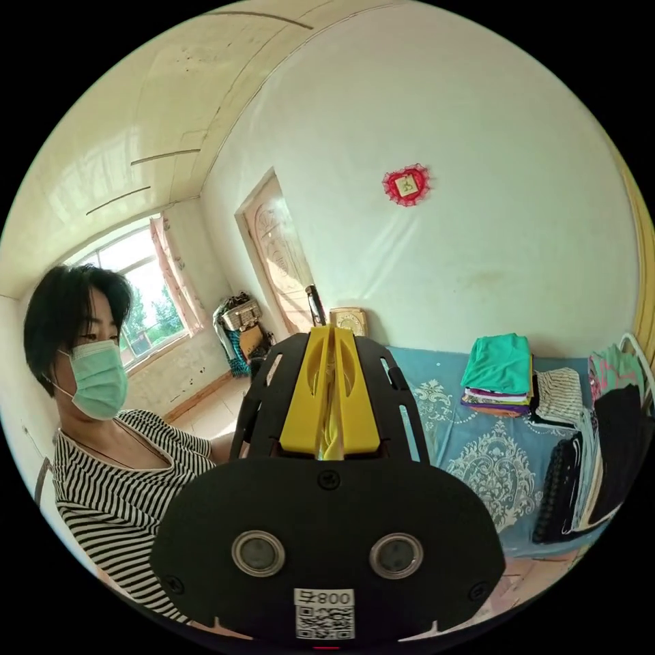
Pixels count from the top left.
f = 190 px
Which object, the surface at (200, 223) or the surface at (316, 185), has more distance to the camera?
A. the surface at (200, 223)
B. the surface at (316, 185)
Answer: A.
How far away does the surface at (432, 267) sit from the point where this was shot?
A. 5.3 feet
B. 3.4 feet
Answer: B.
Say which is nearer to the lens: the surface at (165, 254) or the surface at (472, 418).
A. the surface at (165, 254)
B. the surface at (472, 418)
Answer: B.
